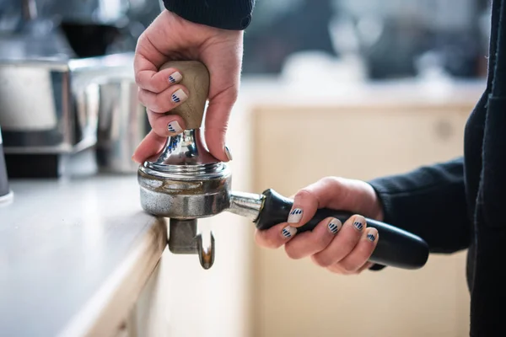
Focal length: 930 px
From the image, estimate how long the black portafilter handle at (388, 234) really is. 12.8 cm
From this photo, how wide is the black portafilter handle at (388, 234)? 3.7 cm
Depth reading at the black portafilter handle at (388, 234)? 69.6 cm
